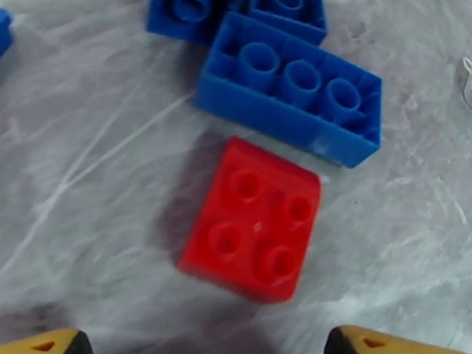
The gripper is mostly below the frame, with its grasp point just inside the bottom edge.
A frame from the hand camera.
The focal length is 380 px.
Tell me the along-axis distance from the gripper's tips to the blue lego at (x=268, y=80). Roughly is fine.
Approx. 0.06 m.
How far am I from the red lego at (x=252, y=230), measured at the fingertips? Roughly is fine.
Approx. 0.03 m.
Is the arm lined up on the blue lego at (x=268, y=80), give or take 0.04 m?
No.
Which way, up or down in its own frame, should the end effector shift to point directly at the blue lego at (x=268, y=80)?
Up.
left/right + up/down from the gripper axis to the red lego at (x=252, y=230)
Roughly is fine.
0.01 m to the right, then 0.02 m up.
